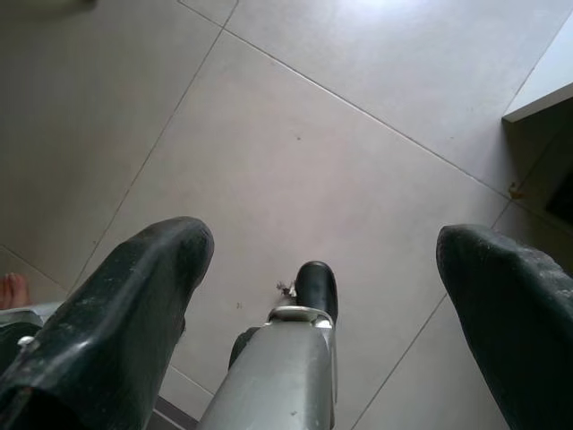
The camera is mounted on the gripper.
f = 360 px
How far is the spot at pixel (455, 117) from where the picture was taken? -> 62.1 centimeters
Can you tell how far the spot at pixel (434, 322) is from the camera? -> 63.5 centimeters
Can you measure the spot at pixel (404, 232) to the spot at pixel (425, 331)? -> 18.0 centimeters
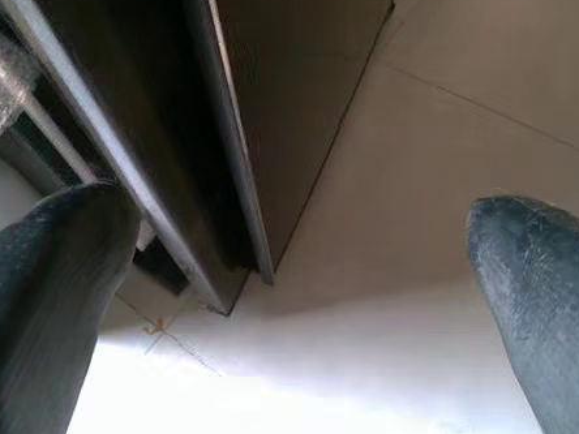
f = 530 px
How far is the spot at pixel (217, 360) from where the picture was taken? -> 74.1 centimeters
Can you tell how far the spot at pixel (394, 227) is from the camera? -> 83.5 centimeters
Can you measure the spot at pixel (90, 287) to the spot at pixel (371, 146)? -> 83.0 centimeters
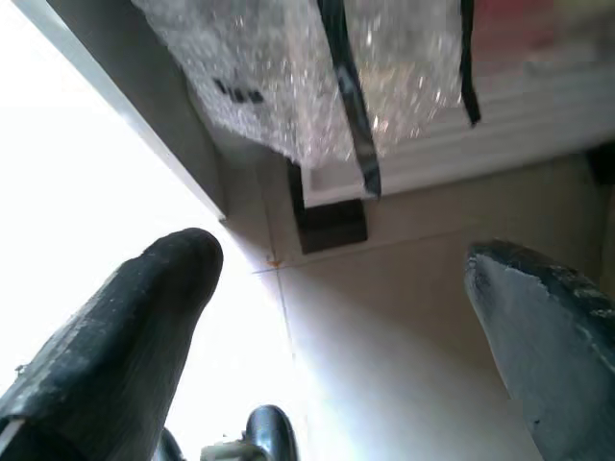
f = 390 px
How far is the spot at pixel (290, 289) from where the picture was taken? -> 67.3 centimeters
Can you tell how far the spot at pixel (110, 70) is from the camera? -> 29.7 centimeters
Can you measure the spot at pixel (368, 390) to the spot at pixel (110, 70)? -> 56.7 centimeters
